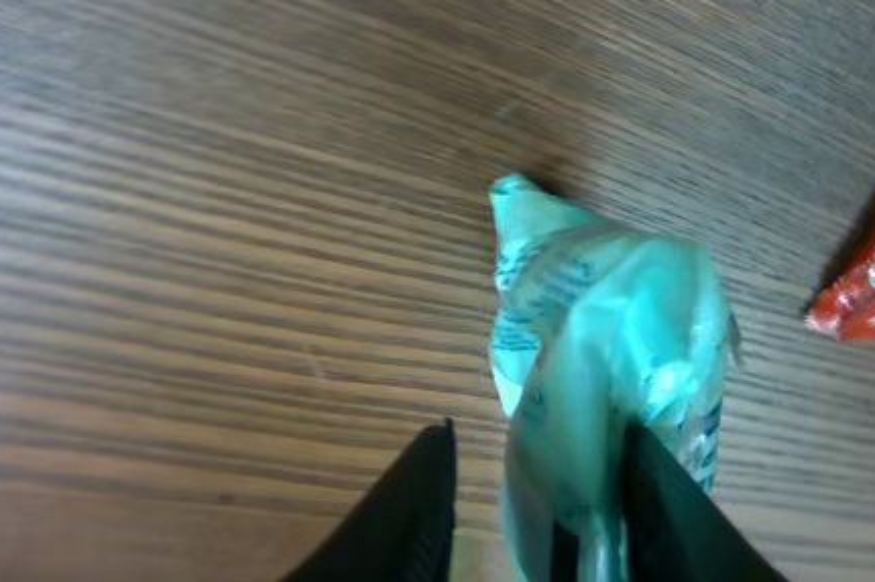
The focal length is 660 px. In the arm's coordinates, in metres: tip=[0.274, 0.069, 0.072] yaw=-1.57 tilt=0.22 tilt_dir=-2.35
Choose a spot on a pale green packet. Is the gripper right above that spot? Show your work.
Pale green packet: at (613, 336)
Where the gripper would land: (535, 458)
Error right in the image ≈ 0.011 m
Error up in the image ≈ 0.021 m
Image right, in the arm's axes = (cos(yaw), sin(yaw)) = (cos(-1.57), sin(-1.57)) = (0.001, -1.000)
Image up, in the arm's axes = (-sin(yaw), cos(yaw)) = (1.000, 0.001)
Move = error right × image right + error up × image up = 0.011 × (0.001, -1.000) + 0.021 × (1.000, 0.001) = (0.021, -0.011) m
Target = tip + move = (0.274, 0.069) + (0.021, -0.011) = (0.295, 0.058) m
Distance to move = √(0.021² + (-0.011)²) = 0.024 m
Lined up (within 0.02 m)? 0.024 ≥ 0.02, so no
